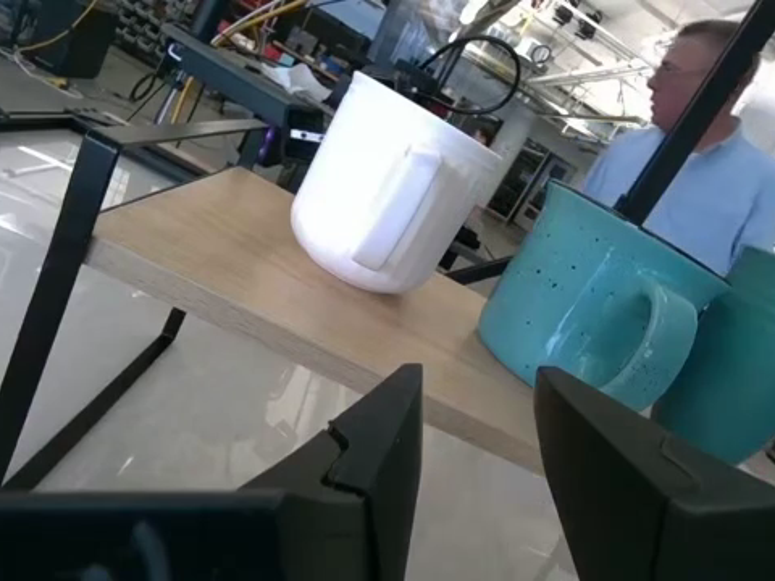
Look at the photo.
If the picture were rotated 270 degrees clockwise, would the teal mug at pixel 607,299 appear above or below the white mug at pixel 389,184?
above
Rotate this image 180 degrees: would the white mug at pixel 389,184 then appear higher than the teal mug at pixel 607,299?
no
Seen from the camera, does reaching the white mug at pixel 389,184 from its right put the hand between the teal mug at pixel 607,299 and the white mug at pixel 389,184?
yes
